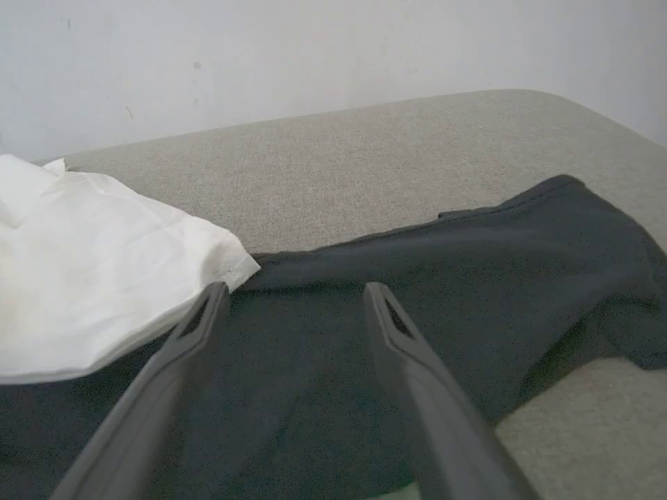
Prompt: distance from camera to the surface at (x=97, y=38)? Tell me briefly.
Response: Approximately 41.8 centimetres.

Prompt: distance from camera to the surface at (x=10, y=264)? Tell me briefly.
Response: Approximately 17.1 centimetres.

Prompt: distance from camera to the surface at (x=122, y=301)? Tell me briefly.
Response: Approximately 14.7 centimetres.

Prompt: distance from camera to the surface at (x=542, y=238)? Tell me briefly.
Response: Approximately 18.3 centimetres.

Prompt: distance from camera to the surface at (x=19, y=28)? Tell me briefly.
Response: Approximately 39.4 centimetres.

